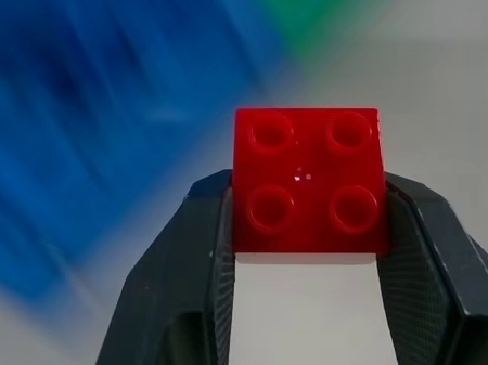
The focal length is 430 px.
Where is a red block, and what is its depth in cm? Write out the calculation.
Location: (308, 170)
Edges: (232, 181), (384, 181)
Size in the image = 384 - 232 = 152 px
True size ~ 3.2 cm
Depth = focal length * true size / size in the image = 430 * 3.2 / 152 = 9.1 cm
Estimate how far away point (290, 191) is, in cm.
9.0
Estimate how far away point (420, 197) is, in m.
0.08
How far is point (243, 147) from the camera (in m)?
0.09
